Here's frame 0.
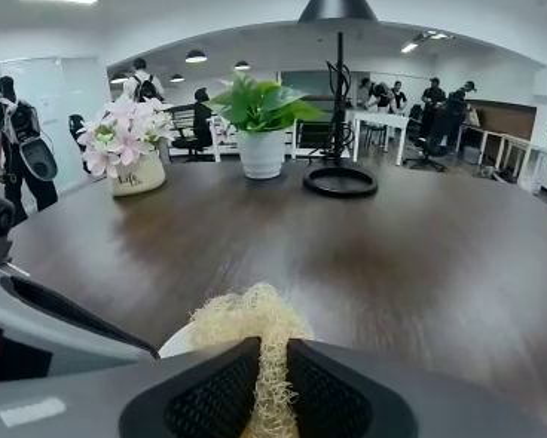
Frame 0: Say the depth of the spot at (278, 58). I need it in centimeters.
383.8 cm
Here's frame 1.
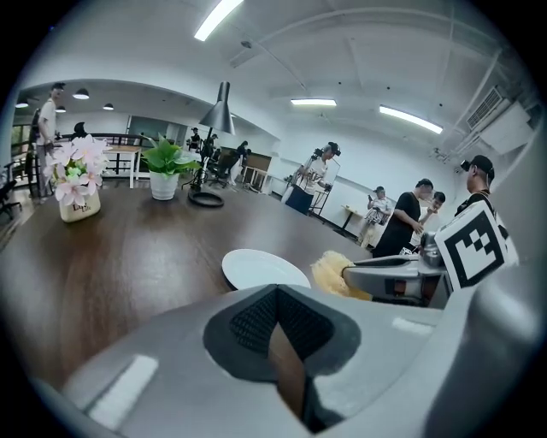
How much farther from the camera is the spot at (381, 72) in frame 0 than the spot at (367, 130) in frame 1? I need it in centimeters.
122.8 cm
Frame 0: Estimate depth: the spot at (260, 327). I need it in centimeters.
11.3 cm
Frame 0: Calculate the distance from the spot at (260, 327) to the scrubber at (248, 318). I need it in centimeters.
0.9 cm
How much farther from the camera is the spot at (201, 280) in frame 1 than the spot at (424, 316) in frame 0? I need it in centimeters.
3.5 cm
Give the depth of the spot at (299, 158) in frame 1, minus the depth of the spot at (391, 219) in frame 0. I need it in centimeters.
365.3 cm
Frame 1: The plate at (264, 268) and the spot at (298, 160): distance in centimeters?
432.4 cm
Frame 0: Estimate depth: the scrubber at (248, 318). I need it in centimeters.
11.9 cm
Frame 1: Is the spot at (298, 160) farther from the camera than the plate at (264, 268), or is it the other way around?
the spot at (298, 160)
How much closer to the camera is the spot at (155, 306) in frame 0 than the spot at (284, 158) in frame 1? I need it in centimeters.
410.2 cm
